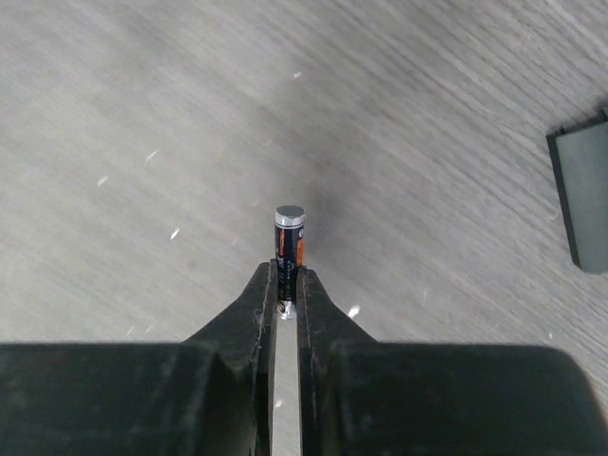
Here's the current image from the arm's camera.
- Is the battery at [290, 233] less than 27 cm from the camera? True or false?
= True.
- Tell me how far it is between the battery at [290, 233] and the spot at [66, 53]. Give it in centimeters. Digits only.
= 10.4
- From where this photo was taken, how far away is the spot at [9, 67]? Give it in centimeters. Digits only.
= 14.7
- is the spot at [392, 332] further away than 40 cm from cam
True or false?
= False.
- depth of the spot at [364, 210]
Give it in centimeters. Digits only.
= 15.8
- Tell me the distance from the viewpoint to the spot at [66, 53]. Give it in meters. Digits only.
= 0.144
